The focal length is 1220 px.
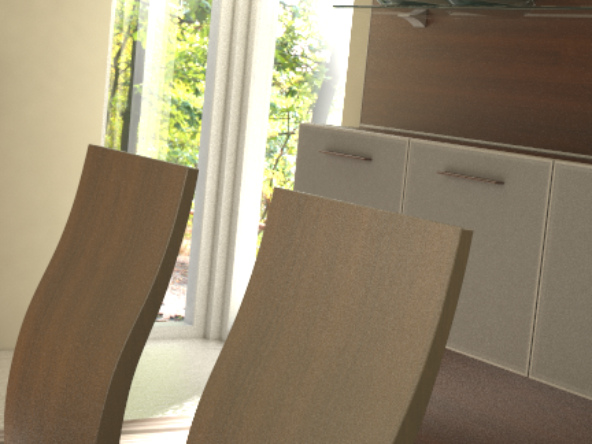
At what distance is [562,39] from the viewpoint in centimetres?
350

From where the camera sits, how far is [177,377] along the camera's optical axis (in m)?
4.75

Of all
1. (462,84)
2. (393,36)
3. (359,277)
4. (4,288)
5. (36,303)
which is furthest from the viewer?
(4,288)

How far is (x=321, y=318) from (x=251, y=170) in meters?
3.97

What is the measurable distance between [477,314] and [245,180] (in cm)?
227

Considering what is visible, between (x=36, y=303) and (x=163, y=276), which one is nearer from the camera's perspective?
(x=163, y=276)

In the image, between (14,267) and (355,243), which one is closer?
(355,243)

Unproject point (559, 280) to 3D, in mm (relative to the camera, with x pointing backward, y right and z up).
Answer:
(-3004, 662, -146)

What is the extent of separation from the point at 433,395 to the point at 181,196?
7.91 feet

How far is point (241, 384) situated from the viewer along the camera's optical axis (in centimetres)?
146

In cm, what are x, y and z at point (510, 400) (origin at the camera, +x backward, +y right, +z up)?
(-365, 65, -55)

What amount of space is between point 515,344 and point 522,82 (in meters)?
0.91

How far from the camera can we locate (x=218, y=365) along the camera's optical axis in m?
1.51

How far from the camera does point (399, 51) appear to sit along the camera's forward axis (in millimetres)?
4182

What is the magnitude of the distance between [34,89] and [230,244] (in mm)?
1107

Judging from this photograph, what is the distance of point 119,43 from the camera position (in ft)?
16.9

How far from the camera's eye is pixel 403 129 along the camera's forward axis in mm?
4152

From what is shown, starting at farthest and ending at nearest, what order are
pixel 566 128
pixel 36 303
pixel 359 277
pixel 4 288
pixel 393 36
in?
pixel 4 288 > pixel 393 36 > pixel 566 128 > pixel 36 303 > pixel 359 277

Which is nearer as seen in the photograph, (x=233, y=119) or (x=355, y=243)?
(x=355, y=243)

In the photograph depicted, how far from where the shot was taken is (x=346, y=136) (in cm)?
384

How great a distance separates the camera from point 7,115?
483 centimetres

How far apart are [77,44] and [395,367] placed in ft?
12.7

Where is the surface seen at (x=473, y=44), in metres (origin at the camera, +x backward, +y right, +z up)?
(-3.85, 0.57, 0.57)
